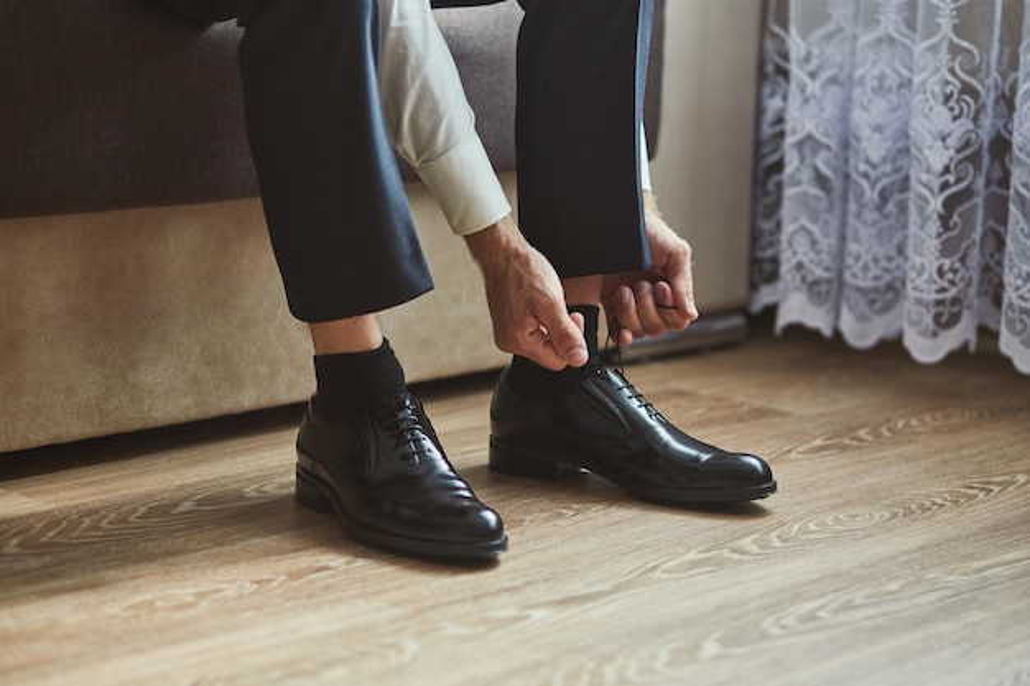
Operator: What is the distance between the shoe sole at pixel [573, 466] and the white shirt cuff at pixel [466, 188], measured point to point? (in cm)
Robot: 31 centimeters
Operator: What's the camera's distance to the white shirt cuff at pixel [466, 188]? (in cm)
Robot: 180 centimeters
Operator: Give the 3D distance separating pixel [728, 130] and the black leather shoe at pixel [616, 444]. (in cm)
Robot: 81 centimeters
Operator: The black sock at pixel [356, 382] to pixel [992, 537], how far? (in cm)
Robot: 58 centimeters
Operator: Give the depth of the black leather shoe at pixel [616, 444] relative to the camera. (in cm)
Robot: 189 centimeters
